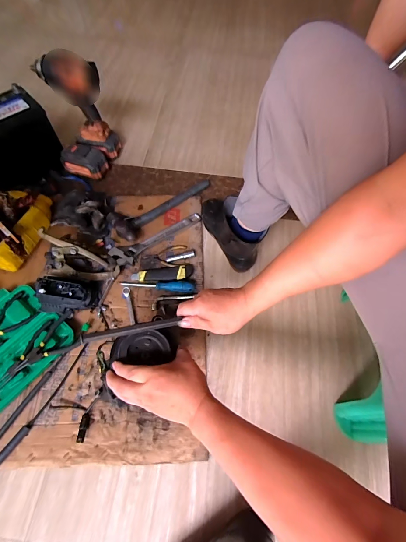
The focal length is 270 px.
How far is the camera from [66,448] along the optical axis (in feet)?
1.853

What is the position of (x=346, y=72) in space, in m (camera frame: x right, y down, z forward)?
(0.184, -0.256, 0.349)

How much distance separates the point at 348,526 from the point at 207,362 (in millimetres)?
419

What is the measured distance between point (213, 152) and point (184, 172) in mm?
145

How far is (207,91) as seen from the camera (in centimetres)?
121.6

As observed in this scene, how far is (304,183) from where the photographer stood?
0.405 m

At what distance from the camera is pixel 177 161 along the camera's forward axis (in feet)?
3.042

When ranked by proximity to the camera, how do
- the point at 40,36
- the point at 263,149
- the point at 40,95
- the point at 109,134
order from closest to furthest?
1. the point at 263,149
2. the point at 109,134
3. the point at 40,36
4. the point at 40,95

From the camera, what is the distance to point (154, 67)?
1.205m

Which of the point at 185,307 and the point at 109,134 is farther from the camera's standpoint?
the point at 109,134

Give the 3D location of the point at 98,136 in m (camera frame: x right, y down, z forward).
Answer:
(-0.332, -0.428, 0.865)

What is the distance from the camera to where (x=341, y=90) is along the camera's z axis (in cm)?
35.6

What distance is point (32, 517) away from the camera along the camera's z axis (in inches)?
20.76

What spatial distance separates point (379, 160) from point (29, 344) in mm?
768

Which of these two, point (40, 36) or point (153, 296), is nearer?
point (153, 296)

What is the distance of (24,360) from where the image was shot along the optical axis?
619mm

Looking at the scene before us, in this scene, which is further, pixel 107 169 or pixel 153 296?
pixel 107 169

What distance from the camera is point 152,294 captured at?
2.359 feet

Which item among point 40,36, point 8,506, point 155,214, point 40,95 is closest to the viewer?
point 8,506

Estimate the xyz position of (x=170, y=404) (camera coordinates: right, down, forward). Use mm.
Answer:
(-45, 187, 379)

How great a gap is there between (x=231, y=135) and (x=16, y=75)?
1.101 metres

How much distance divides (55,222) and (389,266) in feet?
2.662

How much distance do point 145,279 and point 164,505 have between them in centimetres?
48.1
